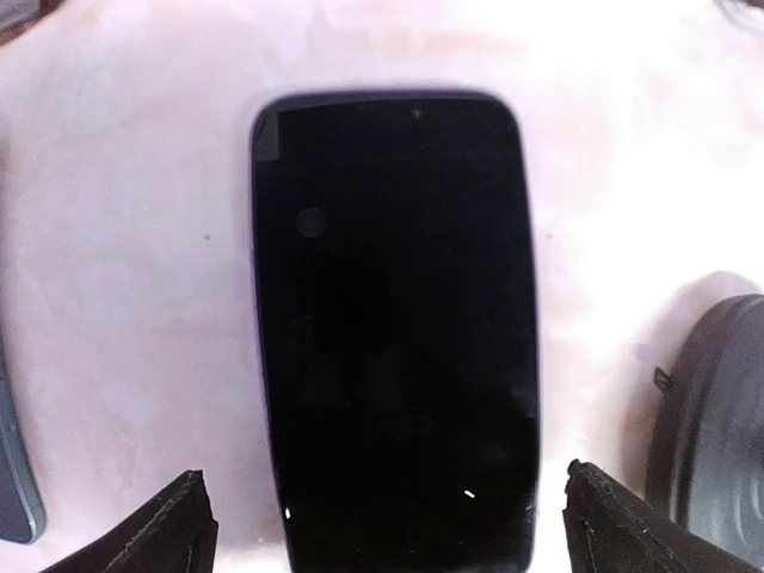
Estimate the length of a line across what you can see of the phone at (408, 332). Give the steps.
Real size: about 7.2 cm
Edges: (260, 338), (535, 327)
Size in the image = sqrt((535 - 260)^2 + (338 - 327)^2) = 275 px
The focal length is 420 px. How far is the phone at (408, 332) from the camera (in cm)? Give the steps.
Distance = focal length * real size / size in the image = 420 * 7.2 / 275 = 11.0 cm
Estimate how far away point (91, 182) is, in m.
0.10
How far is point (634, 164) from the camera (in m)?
0.12
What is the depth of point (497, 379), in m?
0.11
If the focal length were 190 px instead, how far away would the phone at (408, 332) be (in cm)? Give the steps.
Distance = focal length * real size / size in the image = 190 * 7.2 / 275 = 5.0 cm
